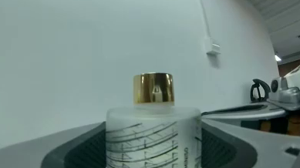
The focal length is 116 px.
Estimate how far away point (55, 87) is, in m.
0.297
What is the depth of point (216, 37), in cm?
62.9
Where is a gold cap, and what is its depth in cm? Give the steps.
Location: (154, 87)
Edges: (153, 72), (154, 102)
Apparent size = sqrt((154 - 153)^2 + (102 - 72)^2) = 30 px
Real size: about 2.0 cm
Distance = focal length * real size / apparent size = 116 * 2.0 / 30 = 7.7 cm
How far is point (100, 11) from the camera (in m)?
0.392
